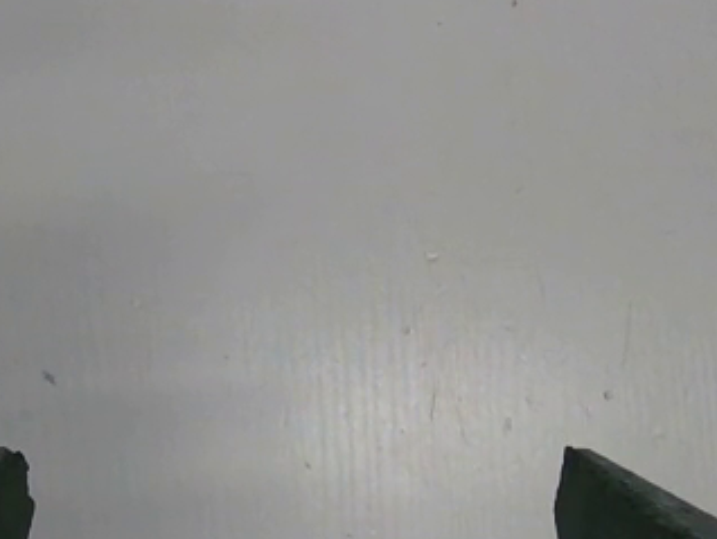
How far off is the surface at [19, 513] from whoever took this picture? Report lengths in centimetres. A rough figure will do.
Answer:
14 centimetres
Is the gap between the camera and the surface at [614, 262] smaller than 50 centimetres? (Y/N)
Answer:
Y
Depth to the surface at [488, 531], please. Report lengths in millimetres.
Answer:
305 millimetres
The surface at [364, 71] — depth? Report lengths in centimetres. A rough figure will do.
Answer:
31 centimetres
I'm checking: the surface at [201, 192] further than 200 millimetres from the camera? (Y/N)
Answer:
Y
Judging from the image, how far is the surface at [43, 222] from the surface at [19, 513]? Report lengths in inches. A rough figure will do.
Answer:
6 inches
